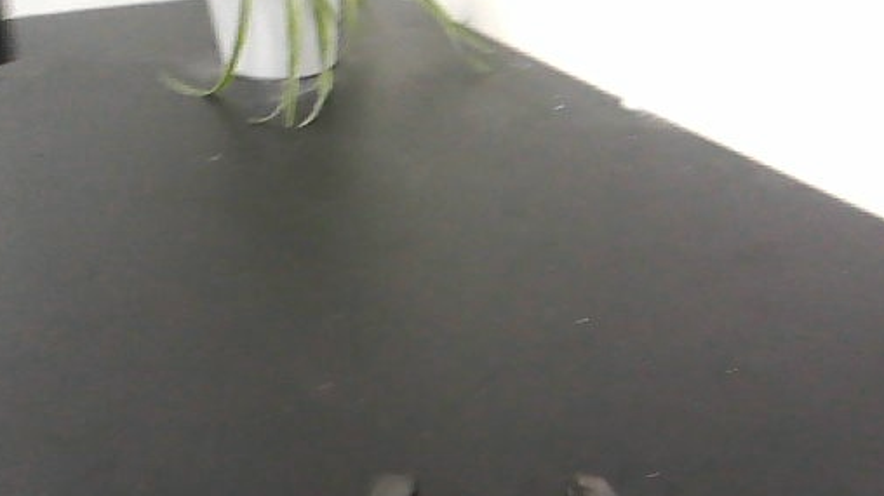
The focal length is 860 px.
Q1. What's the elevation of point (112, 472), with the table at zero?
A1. 0.00 m

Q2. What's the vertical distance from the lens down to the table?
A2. 0.36 m

